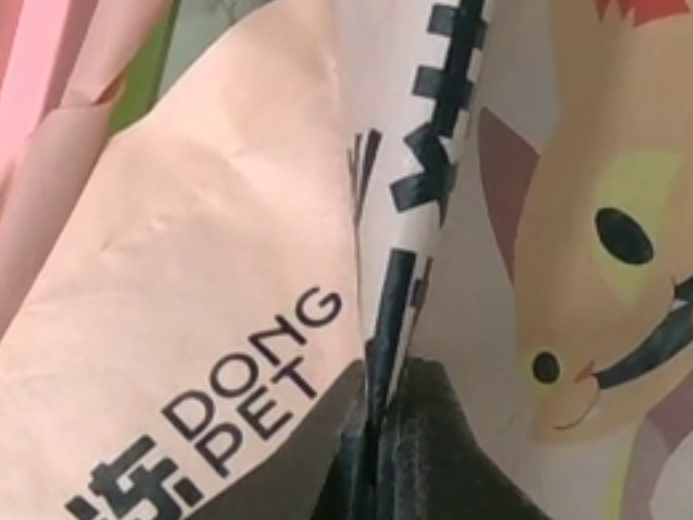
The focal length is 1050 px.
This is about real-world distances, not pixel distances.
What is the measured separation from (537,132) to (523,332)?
3.1cm

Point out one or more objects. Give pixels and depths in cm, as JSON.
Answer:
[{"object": "pouch", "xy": [643, 134], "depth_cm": 16.5}]

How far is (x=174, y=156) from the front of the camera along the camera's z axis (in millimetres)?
170

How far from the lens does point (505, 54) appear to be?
5.82 inches

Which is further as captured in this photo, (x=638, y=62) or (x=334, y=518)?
(x=638, y=62)

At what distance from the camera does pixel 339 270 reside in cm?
15.7

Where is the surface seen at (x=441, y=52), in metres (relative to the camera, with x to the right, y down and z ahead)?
(0.011, -0.023, 0.116)

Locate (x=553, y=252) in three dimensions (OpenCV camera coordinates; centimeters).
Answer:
(3.2, -0.1, 16.1)

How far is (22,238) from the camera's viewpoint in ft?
0.564

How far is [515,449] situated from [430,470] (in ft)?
0.226

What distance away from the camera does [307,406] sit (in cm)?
15.1

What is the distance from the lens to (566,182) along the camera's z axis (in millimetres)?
159

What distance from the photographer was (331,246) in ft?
0.519

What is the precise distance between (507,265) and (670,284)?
3.6cm

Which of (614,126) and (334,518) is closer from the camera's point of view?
(334,518)

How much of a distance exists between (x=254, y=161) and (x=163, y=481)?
1.99 inches

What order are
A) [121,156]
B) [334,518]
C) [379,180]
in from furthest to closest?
1. [121,156]
2. [379,180]
3. [334,518]

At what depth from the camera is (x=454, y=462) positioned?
102 mm
